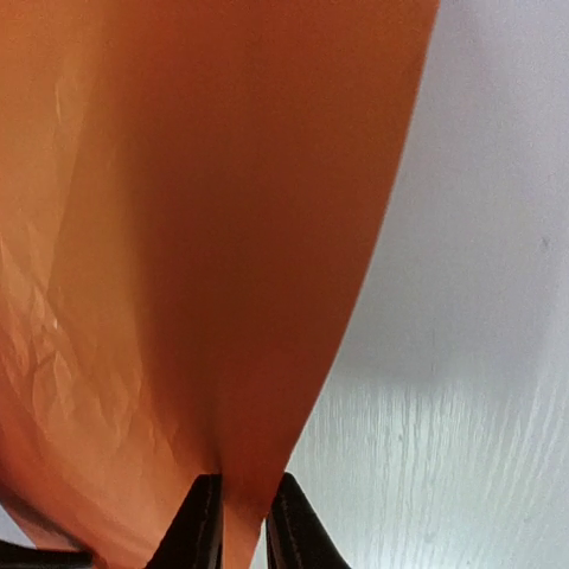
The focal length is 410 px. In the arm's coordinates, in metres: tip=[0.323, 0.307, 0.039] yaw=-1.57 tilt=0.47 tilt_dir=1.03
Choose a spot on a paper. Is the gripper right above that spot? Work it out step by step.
Paper: pixel (130, 195)
Spot straight below the gripper: (299, 412)
Gap right in the image ≈ -0.056 m
Gap up in the image ≈ 0.070 m
Image right, in the arm's axes = (cos(yaw), sin(yaw)) = (cos(-1.57), sin(-1.57)) = (0.001, -1.000)
Image up, in the arm's axes = (-sin(yaw), cos(yaw)) = (1.000, 0.001)
Move = gap right × image right + gap up × image up = -0.056 × (0.001, -1.000) + 0.070 × (1.000, 0.001) = (0.070, 0.056) m
Target = tip + move = (0.323, 0.307) + (0.070, 0.056) = (0.393, 0.363) m
Length of the move = √(0.070² + 0.056²) = 0.090 m
Lined up (within 0.02 m)? 0.090 ≥ 0.02, so no
